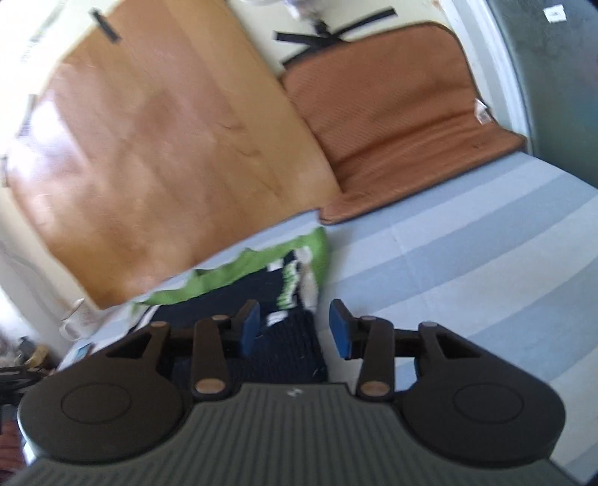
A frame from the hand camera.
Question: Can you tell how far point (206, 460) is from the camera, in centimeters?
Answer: 3.5 centimeters.

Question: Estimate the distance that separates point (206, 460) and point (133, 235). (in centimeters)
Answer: 53.6 centimeters.

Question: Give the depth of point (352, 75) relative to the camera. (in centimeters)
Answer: 33.5 centimeters.

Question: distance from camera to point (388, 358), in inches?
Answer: 2.7 inches.

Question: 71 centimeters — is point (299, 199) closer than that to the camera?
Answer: Yes.

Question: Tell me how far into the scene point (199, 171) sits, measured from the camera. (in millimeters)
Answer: 413 millimeters.

